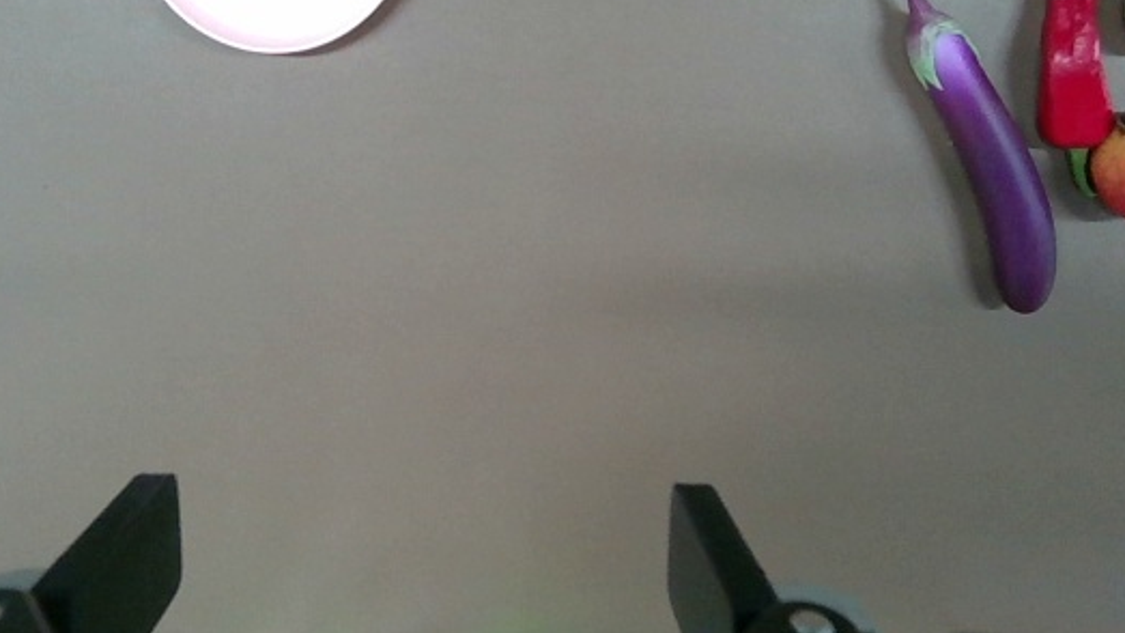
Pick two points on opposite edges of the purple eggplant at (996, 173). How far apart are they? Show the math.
Actual span ~ 22.5 cm
Endpoints: (930, 4), (1044, 297)
Span in the image = sqrt((1044 - 930)**2 + (297 - 4)**2) = 314 px
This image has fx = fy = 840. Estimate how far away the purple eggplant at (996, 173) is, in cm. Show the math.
Depth = focal length * actual span / span in the image = 840 * 22.5 / 314 = 60.2 cm
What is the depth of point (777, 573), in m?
0.661
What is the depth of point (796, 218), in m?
0.611
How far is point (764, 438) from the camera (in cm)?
64.2
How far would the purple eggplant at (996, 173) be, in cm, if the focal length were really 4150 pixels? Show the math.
Depth = focal length * actual span / span in the image = 4150 * 22.5 / 314 = 297.4 cm
